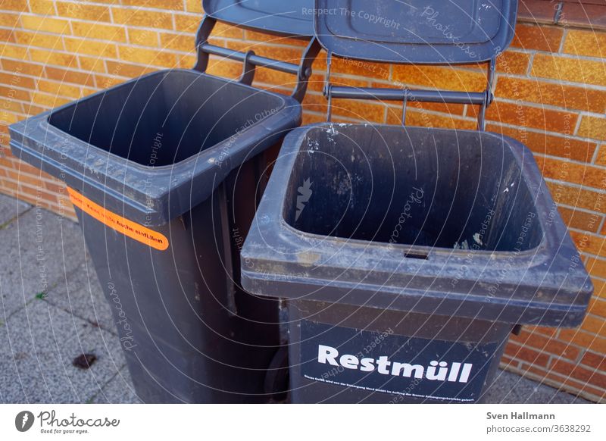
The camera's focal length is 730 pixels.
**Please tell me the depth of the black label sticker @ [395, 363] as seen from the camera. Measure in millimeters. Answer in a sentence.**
The depth of the black label sticker @ [395, 363] is 1078 millimeters.

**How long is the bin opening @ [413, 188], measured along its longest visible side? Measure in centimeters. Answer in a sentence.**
Along its longest axis, the bin opening @ [413, 188] measures 43.2 centimeters.

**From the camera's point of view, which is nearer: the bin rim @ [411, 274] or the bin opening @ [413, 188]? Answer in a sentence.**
Between the bin rim @ [411, 274] and the bin opening @ [413, 188], the one more in the foreground is the bin rim.

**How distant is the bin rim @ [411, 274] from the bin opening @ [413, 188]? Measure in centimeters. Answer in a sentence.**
The direct distance between the bin opening @ [413, 188] and the bin rim @ [411, 274] works out to 41.0 centimeters.

